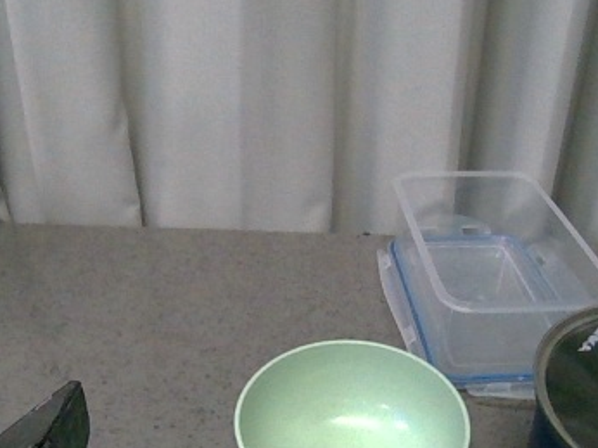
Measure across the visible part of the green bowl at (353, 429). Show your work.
Real size: about 13.0 cm
Edge pixels: (237, 440), (469, 440)
Size in the image = 469 - 237 = 232 px
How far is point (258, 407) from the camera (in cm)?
42.1
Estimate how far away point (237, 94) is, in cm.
62.3
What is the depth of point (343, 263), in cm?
65.4
